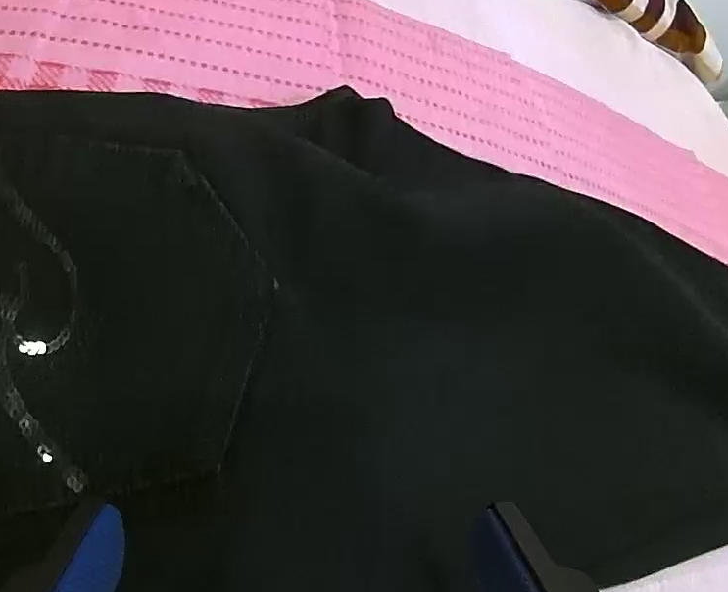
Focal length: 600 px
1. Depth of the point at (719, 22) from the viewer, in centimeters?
77 centimeters
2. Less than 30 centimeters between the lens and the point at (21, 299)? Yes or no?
yes
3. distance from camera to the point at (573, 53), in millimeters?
489 millimeters
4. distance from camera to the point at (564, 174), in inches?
15 inches
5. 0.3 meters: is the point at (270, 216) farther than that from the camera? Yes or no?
no
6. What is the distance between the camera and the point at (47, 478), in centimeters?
14 centimeters
